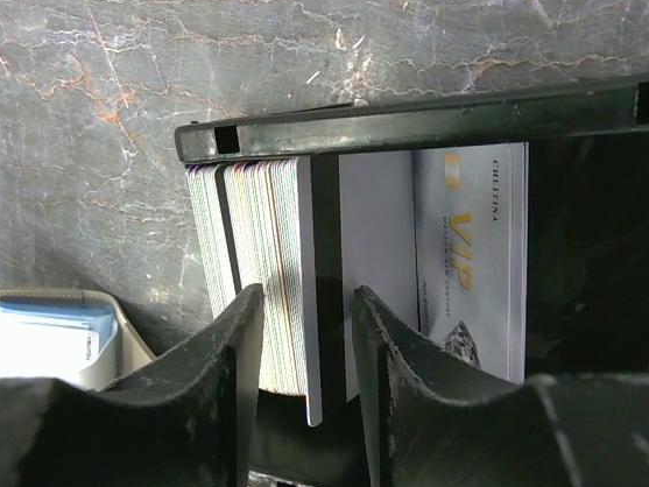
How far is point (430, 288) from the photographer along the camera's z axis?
17.4 centimetres

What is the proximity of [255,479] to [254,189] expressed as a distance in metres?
0.10

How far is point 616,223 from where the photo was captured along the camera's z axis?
153 mm

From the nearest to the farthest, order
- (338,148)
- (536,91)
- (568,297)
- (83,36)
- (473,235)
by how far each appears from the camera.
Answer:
(536,91) < (338,148) < (473,235) < (568,297) < (83,36)

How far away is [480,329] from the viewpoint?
0.487 feet

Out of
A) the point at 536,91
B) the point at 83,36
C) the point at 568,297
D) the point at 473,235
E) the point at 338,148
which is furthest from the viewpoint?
the point at 83,36

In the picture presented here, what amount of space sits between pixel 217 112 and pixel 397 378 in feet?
0.53

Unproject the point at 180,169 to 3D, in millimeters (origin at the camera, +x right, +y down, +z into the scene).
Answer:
(-72, -37, 224)

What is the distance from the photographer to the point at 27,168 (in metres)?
0.27

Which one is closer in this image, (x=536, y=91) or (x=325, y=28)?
(x=536, y=91)

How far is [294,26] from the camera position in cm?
17.8

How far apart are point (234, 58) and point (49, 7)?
113 millimetres

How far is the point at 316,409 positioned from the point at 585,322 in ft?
0.33

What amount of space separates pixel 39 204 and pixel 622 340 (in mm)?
310

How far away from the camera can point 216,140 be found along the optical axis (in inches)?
4.72

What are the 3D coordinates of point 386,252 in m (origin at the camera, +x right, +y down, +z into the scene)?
(0.022, 0.003, 0.165)

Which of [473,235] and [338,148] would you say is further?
[473,235]

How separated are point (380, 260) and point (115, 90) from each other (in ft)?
0.53

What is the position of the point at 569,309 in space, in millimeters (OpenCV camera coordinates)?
(89, 24, 167)

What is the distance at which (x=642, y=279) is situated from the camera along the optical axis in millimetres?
155

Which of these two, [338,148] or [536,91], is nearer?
[536,91]

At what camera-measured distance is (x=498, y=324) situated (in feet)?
0.46

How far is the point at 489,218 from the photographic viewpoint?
0.14 metres
